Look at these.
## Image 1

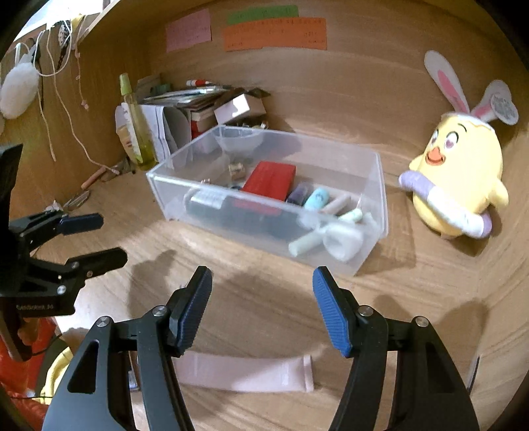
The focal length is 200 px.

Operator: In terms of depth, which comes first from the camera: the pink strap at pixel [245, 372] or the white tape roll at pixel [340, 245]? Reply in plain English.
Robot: The pink strap sits closer.
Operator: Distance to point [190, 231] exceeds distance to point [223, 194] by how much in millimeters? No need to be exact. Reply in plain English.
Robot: Close to 69 mm.
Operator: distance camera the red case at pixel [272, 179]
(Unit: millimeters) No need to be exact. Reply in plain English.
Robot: The camera is 270 mm from the red case at pixel [272, 179].
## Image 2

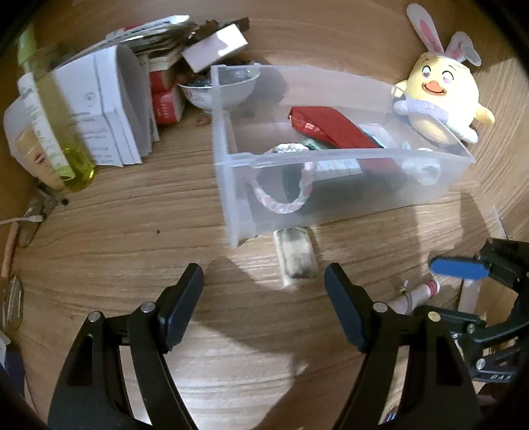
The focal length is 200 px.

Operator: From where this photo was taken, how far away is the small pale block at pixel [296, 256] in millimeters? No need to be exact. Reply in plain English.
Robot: Maybe 132 mm.
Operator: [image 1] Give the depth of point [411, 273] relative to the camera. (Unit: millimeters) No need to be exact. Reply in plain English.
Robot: The camera is 188 mm from point [411, 273].
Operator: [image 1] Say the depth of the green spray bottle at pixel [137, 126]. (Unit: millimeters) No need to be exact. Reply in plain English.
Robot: 327 mm from the camera.
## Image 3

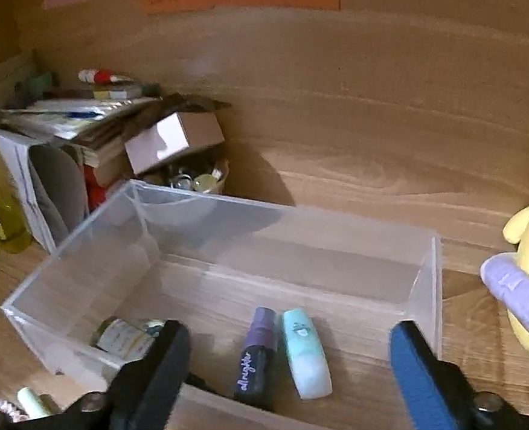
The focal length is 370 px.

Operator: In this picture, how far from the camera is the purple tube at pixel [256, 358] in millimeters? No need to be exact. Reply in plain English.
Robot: The purple tube at pixel [256, 358] sits about 224 mm away.
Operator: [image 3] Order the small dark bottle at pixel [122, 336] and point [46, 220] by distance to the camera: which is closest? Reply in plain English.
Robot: Looks like the small dark bottle at pixel [122, 336].
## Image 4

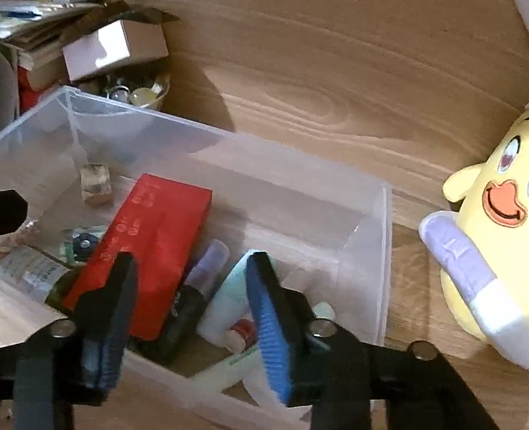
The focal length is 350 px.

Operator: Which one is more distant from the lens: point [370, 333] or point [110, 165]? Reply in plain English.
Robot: Point [110, 165] is the farther one.
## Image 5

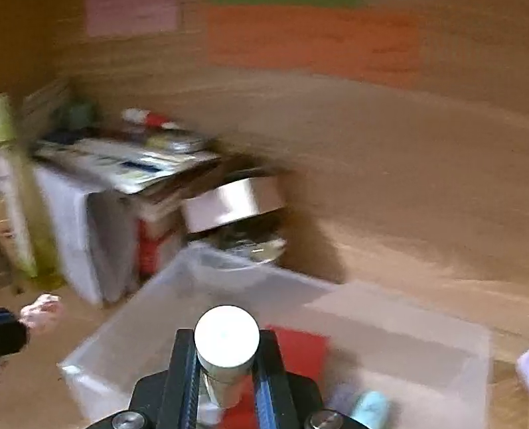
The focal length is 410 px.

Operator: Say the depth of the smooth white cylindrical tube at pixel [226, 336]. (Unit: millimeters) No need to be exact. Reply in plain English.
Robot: The smooth white cylindrical tube at pixel [226, 336] sits about 103 mm away.
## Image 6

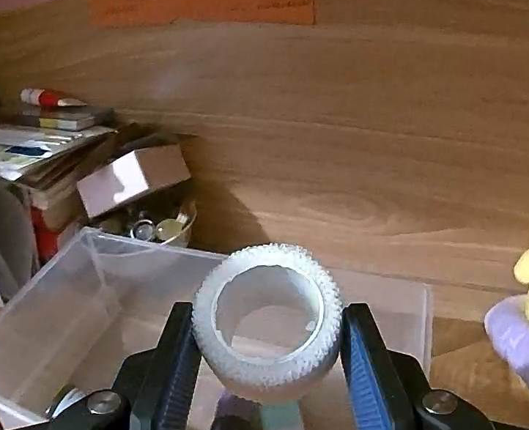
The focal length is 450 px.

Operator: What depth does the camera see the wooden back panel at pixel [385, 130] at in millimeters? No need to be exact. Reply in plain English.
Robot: Its depth is about 335 mm.
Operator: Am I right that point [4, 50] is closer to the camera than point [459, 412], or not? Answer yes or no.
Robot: No.
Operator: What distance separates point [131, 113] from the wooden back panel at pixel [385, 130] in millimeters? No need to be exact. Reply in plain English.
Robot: Roughly 236 mm.
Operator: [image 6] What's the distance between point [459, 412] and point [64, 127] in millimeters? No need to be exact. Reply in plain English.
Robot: About 396 mm apart.
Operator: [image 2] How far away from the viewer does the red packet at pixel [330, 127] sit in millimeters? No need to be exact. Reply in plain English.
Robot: The depth is 181 mm.
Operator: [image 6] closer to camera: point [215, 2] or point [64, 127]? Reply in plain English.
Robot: point [215, 2]
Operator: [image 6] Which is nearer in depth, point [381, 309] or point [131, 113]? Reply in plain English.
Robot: Looks like point [381, 309].
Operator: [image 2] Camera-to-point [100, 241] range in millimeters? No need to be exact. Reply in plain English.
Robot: The depth is 135 mm.
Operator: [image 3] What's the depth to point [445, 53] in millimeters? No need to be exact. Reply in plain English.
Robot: I'd estimate 262 mm.
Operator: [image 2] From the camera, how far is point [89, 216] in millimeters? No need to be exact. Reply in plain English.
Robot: Depth: 148 mm.
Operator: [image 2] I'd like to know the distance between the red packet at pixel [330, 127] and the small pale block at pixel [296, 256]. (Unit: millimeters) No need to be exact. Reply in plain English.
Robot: It's about 132 mm.
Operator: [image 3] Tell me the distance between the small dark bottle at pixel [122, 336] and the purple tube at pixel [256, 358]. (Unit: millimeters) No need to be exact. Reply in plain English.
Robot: 88 mm
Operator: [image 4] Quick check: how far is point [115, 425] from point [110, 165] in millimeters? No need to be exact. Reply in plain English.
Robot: That's roughly 211 mm.
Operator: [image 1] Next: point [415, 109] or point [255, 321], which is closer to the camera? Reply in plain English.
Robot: Point [255, 321] is the nearer one.
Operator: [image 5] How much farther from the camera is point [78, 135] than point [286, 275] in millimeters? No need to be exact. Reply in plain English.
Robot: It's 102 mm deeper.
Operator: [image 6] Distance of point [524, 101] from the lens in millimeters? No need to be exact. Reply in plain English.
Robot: I'd estimate 281 mm.
